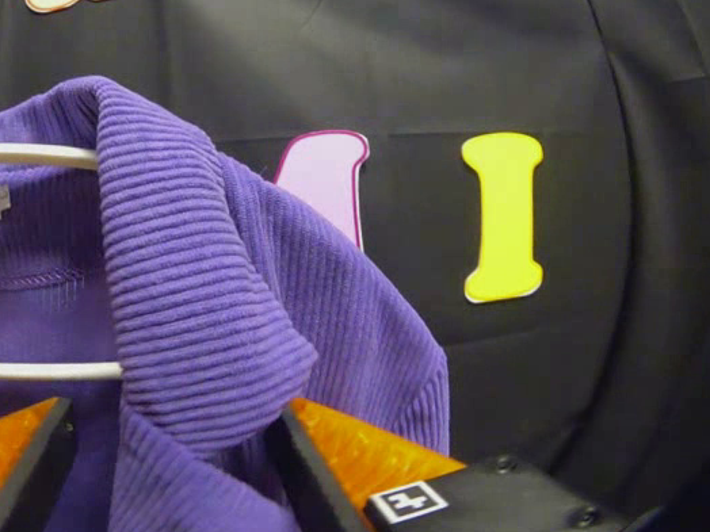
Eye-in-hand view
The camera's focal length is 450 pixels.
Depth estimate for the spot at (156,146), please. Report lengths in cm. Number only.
10.7
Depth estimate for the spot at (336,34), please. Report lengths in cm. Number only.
59.0
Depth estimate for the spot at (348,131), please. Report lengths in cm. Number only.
60.3
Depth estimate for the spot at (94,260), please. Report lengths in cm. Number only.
12.9
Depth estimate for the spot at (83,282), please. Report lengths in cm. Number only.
13.0
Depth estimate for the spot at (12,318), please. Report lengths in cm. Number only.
12.3
